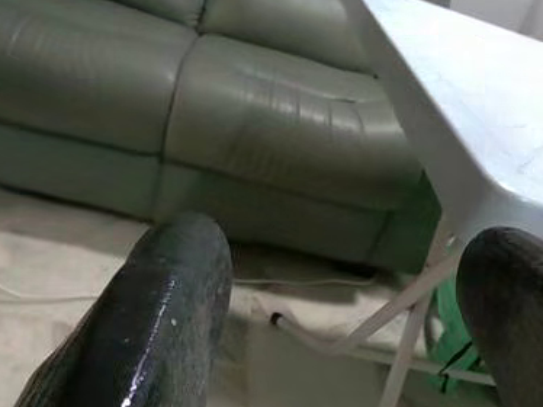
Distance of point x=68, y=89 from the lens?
~109.9cm
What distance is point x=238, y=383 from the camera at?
~108.2cm
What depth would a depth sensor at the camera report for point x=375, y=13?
~68.2cm
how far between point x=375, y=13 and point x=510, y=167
~36.4cm
